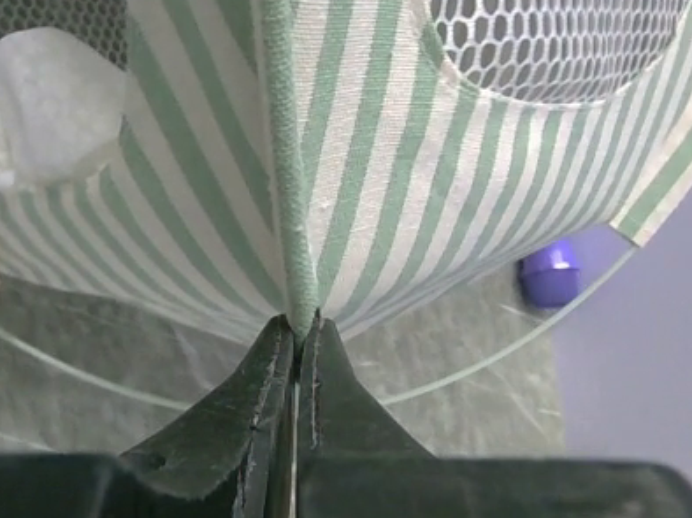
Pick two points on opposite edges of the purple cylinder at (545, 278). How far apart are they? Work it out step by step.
Real size ~ 5.0 cm
Opposite edges: (521, 287), (577, 267)
Apparent size = sqrt((577 - 521)**2 + (287 - 267)**2) = 59 px
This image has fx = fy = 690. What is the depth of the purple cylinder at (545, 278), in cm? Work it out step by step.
Distance from the camera = focal length * real size / apparent size = 690 * 5.0 / 59 = 58.5 cm
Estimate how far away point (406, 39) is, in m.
0.14
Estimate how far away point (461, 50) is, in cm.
15.7
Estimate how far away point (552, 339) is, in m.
0.63
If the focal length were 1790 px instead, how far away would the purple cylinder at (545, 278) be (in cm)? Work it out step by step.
Distance from the camera = focal length * real size / apparent size = 1790 * 5.0 / 59 = 151.7 cm
